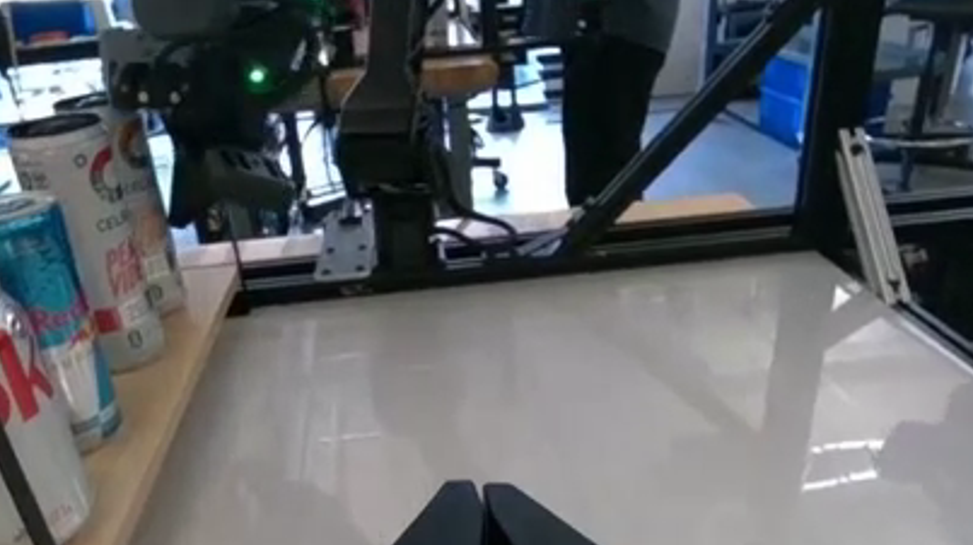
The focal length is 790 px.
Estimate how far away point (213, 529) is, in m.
0.440
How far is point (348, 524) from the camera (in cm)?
43.4
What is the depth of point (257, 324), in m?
0.671
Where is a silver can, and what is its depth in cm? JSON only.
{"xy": [56, 145], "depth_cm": 43.1}
